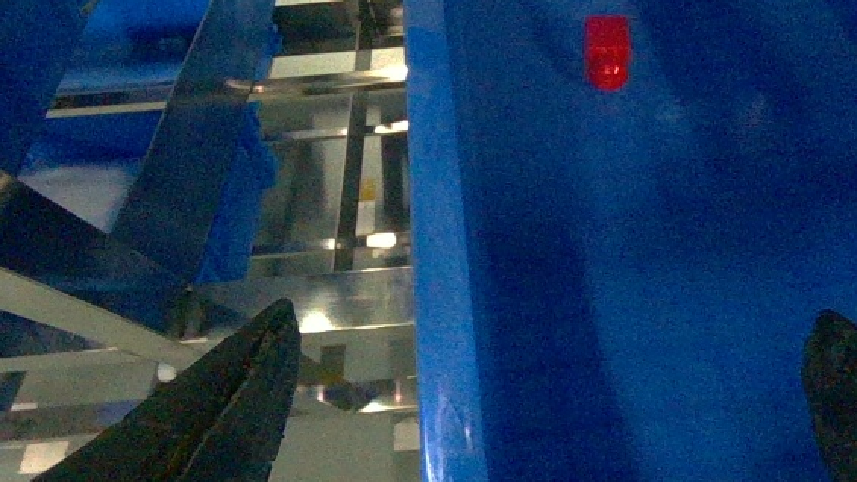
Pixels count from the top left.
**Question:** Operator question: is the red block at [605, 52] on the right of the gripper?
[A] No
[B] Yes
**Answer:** B

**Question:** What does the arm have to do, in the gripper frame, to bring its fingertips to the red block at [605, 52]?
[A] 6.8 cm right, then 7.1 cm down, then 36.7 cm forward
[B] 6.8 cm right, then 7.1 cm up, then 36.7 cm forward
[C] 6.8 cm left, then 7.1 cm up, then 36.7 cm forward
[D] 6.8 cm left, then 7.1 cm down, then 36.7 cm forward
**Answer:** A

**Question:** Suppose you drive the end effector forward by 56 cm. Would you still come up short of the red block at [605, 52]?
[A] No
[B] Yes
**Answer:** A

